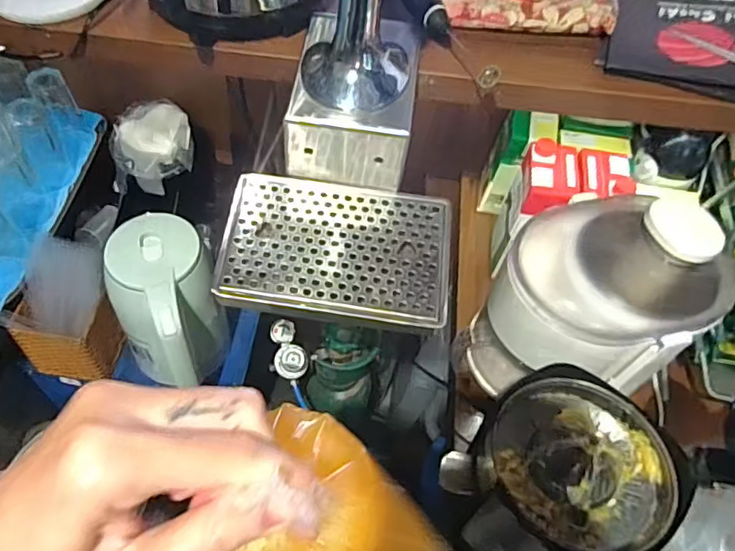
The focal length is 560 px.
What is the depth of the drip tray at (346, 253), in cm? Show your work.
Edge pixels: (221, 239), (450, 271)
True size ≈ 24.8 cm
Apparent size = √((450 − 221)² + (271 − 239)²) = 231 px
Distance from the camera = focal length × true size / apparent size = 560 × 24.8 / 231 = 60.1 cm
